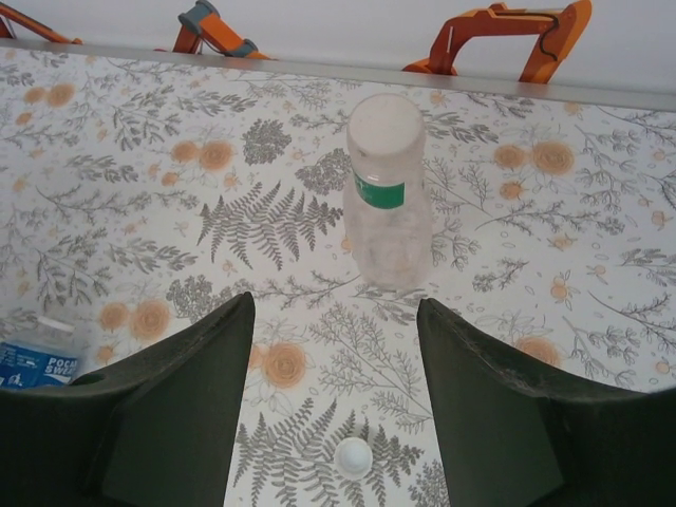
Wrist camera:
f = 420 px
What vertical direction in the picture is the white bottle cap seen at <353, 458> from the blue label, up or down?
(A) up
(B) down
(B)
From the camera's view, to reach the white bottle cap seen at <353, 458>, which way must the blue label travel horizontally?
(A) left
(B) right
(B)
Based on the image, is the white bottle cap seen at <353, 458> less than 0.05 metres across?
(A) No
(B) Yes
(B)
